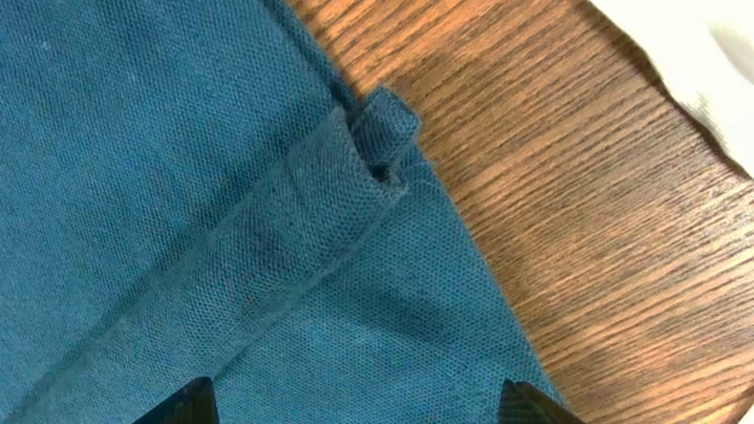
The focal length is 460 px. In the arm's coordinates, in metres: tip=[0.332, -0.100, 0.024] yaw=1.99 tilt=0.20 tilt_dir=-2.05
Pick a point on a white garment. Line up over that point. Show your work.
White garment: pixel (729, 32)
Spot straight below the gripper: (382, 333)
Offset right in the image ≈ 0.070 m
Offset up in the image ≈ 0.074 m
Image right, in the arm's axes = (cos(yaw), sin(yaw)) = (cos(1.99), sin(1.99)) = (-0.407, 0.913)
Image up, in the arm's axes = (-sin(yaw), cos(yaw)) = (-0.913, -0.407)
Move = offset right × image right + offset up × image up = 0.070 × (-0.407, 0.913) + 0.074 × (-0.913, -0.407) = (-0.096, 0.034) m
New position = tip + move = (0.332, -0.100) + (-0.096, 0.034) = (0.236, -0.066) m
Length of the move = √((-0.096)² + 0.034²) = 0.102 m
Lined up before the move (within 0.02 m)? 0.102 ≥ 0.02, so no
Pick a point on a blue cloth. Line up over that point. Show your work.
Blue cloth: pixel (191, 224)
Spot straight below the gripper: (382, 333)
Offset right in the image ≈ -0.054 m
Offset up in the image ≈ 0.026 m
Image right, in the arm's axes = (cos(yaw), sin(yaw)) = (cos(1.99), sin(1.99)) = (-0.407, 0.913)
Image up, in the arm's axes = (-sin(yaw), cos(yaw)) = (-0.913, -0.407)
Move = offset right × image right + offset up × image up = -0.054 × (-0.407, 0.913) + 0.026 × (-0.913, -0.407) = (-0.002, -0.060) m
New position = tip + move = (0.332, -0.100) + (-0.002, -0.060) = (0.330, -0.160) m
Length of the move = √((-0.002)² + (-0.060)²) = 0.060 m
Lined up before the move (within 0.02 m)? 0.060 ≥ 0.02, so no
